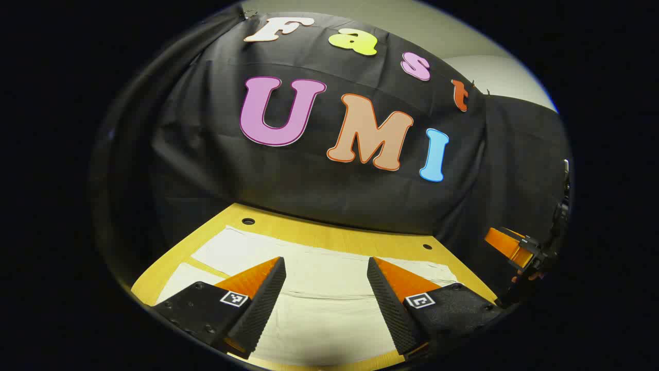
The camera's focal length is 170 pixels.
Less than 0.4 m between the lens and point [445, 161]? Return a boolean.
False
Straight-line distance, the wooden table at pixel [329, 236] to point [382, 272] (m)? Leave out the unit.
0.477
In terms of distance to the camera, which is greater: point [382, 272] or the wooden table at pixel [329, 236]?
wooden table at pixel [329, 236]
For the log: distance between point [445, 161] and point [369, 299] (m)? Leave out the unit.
0.676
